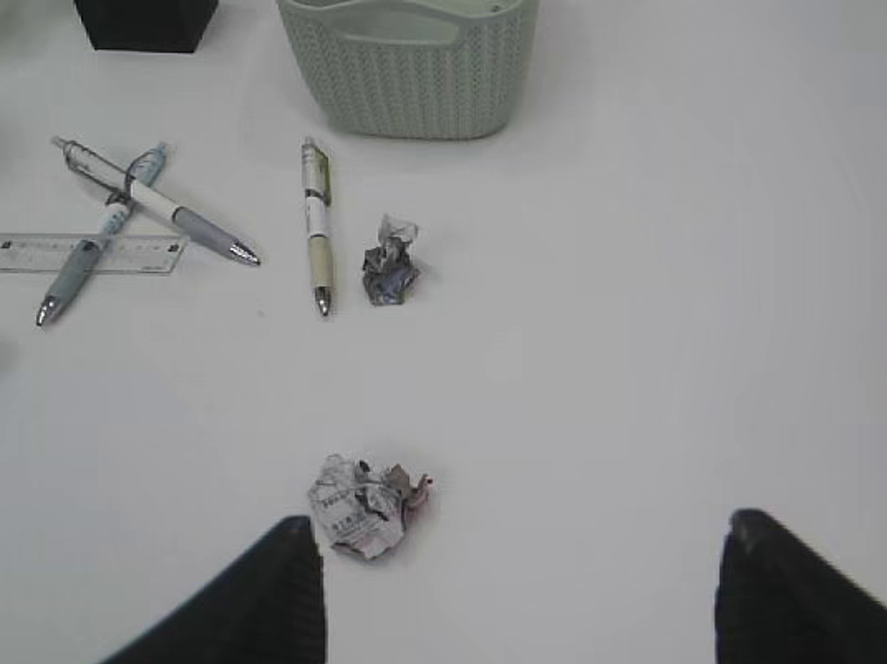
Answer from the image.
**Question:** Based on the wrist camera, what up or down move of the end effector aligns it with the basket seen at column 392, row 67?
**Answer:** Up 1.4 inches

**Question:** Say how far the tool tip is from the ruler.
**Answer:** About 15.6 inches

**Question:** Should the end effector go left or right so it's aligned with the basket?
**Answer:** Left

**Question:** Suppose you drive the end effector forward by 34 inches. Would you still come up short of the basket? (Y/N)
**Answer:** N

